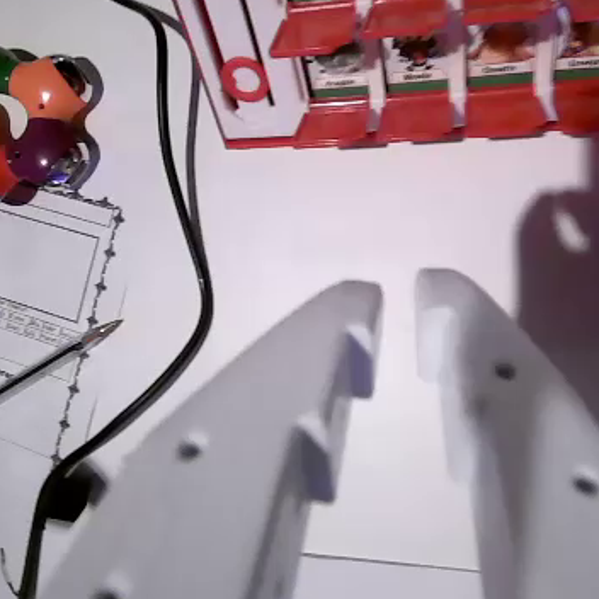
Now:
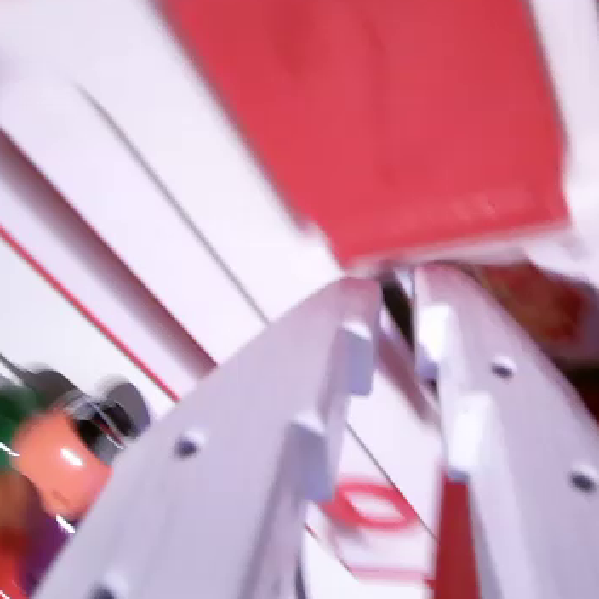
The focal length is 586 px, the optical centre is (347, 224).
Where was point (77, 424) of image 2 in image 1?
[58, 65]
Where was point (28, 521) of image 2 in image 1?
[0, 139]
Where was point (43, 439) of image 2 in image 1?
[33, 71]
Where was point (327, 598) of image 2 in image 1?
[207, 175]
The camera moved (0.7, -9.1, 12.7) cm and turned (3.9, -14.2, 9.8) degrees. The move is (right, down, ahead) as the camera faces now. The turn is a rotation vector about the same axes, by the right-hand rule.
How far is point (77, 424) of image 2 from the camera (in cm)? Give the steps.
Match in image 1: (58, 65)
Lens distortion: small
Without the rotation = (58, 65) rotated by (-3.9, 14.2, -9.8) degrees = (207, 153)
Shift in y = 153 - 424 = -271 px
Pixels from centre = 153 - 224 = -71 px
Depth = (focal length * move down - pixels from centre * move ahead) / shift = (586 * (-9.1) - (-71) * 12.7) / (-271) = (-5332.6 - (-901.7)) / (-271) = -4430.9 / (-271) = 16.4 cm
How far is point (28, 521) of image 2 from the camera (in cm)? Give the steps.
Match in image 1: (0, 139)
Lens distortion: small
Without the rotation = (0, 139) rotated by (-3.9, 14.2, -9.8) degrees = (170, 228)
Shift in y = 228 - 521 = -293 px
Pixels from centre = 228 - 224 = 4 px
Depth = (focal length * move down - pixels from centre * move ahead) / shift = (586 * (-9.1) - 4 * 12.7) / (-293) = (-5332.6 - 50.8) / (-293) = -5383.4 / (-293) = 18.4 cm
